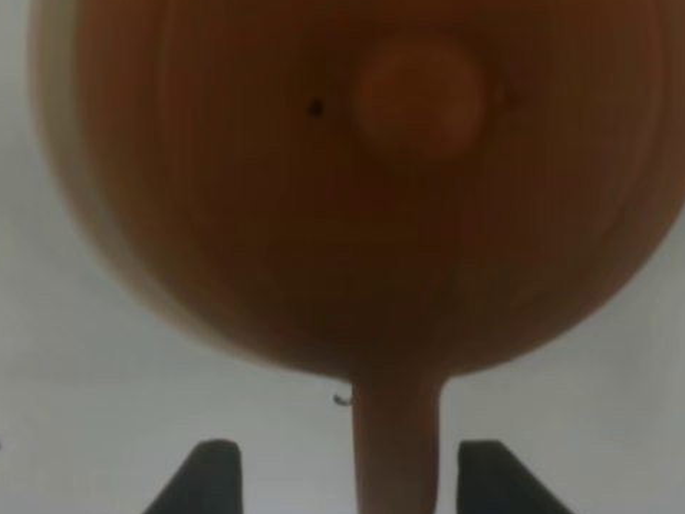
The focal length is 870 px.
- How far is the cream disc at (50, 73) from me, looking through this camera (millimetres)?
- 143 mm
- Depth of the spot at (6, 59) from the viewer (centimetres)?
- 14.6 cm
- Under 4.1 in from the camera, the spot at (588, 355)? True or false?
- false
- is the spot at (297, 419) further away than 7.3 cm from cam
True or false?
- true
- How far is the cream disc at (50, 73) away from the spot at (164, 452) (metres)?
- 0.073 m
